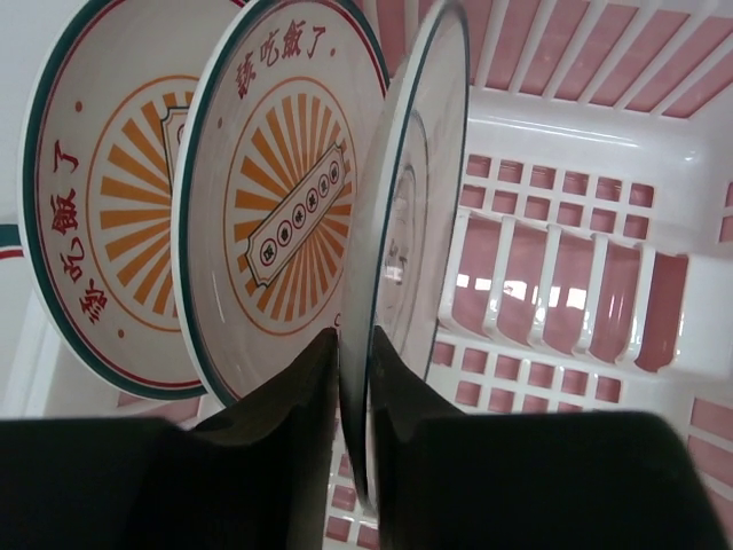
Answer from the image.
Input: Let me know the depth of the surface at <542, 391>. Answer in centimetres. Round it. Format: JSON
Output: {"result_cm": 27}
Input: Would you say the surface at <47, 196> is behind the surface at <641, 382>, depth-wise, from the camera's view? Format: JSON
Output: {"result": false}
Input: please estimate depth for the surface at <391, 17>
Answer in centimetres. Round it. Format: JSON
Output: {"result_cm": 22}
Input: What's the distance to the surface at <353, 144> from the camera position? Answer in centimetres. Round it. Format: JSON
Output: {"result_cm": 23}
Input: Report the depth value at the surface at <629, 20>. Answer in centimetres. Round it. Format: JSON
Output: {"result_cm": 19}
